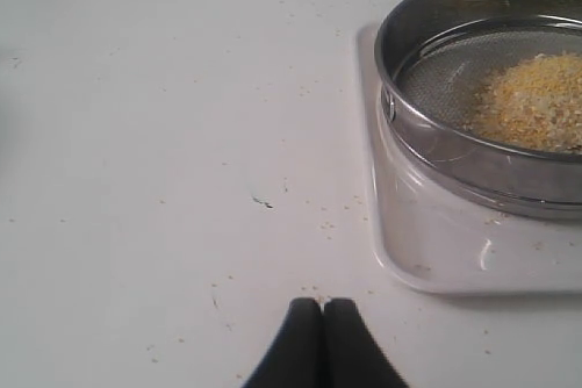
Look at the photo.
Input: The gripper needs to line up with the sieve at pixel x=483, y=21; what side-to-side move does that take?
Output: Around 12.5 centimeters right.
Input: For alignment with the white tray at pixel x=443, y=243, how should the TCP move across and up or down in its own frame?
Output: Go 6.6 centimeters right and 6.0 centimeters down.
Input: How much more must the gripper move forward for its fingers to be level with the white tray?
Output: Around 16.9 centimeters forward.
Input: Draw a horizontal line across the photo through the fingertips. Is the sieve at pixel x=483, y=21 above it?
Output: Yes.
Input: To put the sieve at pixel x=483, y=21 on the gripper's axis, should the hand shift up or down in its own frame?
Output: Go up.
